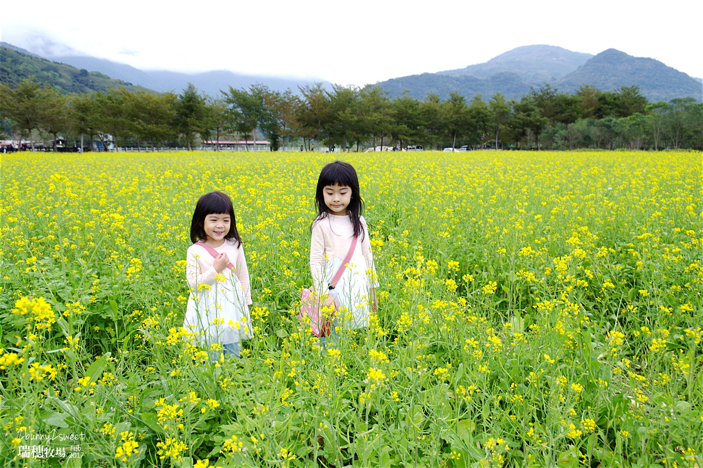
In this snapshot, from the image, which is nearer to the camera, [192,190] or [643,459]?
[643,459]

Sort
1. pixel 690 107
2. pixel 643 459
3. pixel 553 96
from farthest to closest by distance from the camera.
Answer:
1. pixel 553 96
2. pixel 690 107
3. pixel 643 459

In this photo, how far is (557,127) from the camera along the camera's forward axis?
40.2 m

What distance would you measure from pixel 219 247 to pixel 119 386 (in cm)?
106

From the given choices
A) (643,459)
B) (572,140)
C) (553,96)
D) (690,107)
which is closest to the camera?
(643,459)

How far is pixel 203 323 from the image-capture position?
7.34 feet

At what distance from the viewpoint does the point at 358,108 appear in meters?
42.0

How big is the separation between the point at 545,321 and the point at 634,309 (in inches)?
27.7

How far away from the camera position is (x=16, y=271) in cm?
284

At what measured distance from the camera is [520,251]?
11.1 feet

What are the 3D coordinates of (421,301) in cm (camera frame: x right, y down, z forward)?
(44, 42, 217)

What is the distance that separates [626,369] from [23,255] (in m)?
4.86

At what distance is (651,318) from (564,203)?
309 centimetres

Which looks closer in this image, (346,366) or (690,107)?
(346,366)

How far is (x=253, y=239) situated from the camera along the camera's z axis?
370 centimetres

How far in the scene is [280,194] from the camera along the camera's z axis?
621cm

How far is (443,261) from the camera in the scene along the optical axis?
368 cm

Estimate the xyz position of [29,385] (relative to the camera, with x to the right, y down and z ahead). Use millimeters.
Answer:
(-1233, 580, 1319)

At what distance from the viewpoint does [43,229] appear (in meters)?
4.34

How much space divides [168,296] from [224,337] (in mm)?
980

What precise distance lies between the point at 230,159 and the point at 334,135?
1018 inches

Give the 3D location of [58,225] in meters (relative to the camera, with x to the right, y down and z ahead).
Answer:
(-2.34, -0.07, 2.76)

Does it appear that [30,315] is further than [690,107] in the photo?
No
